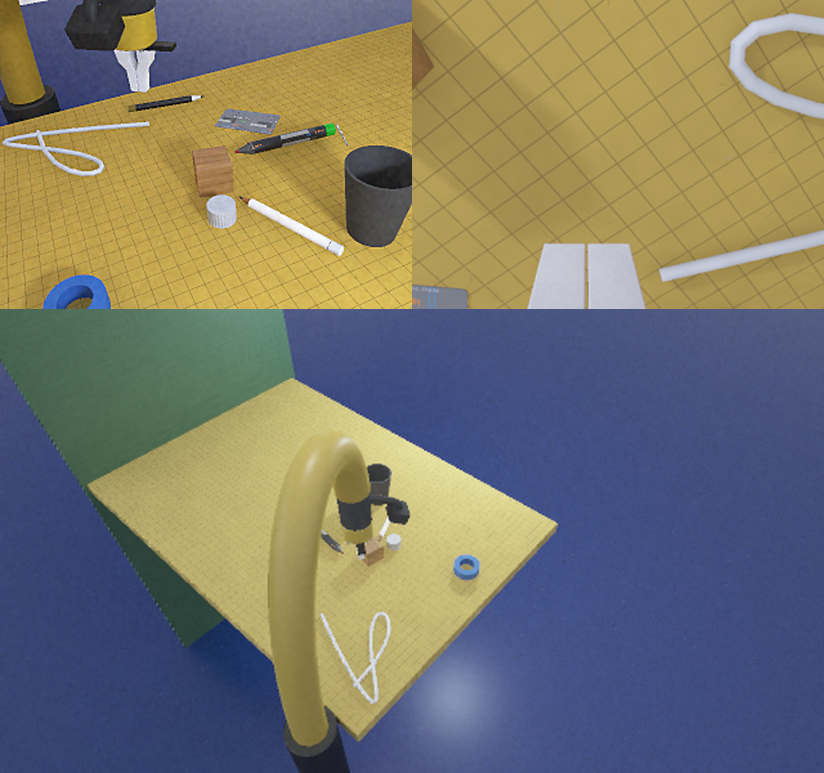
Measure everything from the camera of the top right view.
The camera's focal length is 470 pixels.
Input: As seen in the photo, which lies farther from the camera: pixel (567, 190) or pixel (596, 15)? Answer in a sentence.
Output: Of pixel (567, 190) and pixel (596, 15), the one farther from the camera is pixel (567, 190).
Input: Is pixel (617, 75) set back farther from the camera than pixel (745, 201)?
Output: no
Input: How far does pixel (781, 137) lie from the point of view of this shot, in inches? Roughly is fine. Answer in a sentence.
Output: In this image, the depth of pixel (781, 137) is roughly 9 inches.
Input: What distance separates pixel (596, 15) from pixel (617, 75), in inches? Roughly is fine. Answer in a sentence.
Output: As the crow flies, pixel (596, 15) to pixel (617, 75) is 1 inch.
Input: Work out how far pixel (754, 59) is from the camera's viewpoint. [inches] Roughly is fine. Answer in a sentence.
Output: From where the picture was taken, pixel (754, 59) is about 8 inches away.
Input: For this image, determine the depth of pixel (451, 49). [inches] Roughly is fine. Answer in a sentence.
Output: The distance between the camera and pixel (451, 49) comes out to 8 inches.
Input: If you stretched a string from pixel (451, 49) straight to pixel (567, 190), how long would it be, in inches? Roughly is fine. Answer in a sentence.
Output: A straight line from pixel (451, 49) to pixel (567, 190) would be 3 inches long.
